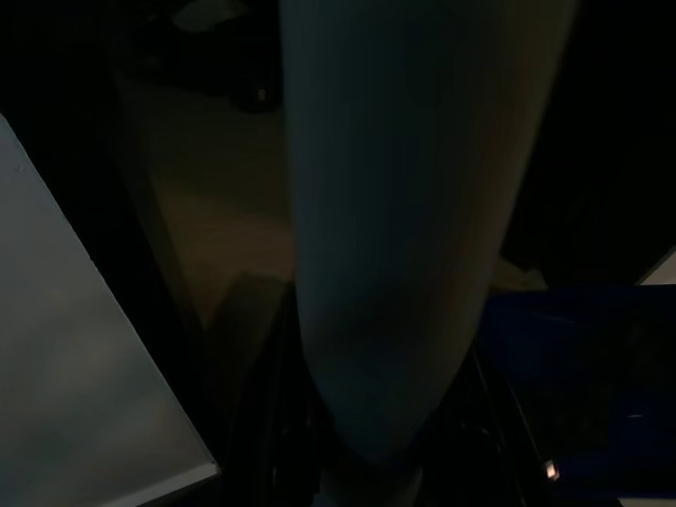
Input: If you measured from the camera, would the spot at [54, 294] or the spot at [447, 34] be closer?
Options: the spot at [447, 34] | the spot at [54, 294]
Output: the spot at [447, 34]
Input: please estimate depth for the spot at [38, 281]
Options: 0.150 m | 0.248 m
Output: 0.248 m
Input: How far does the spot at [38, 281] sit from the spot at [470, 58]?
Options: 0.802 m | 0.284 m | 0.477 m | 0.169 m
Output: 0.284 m
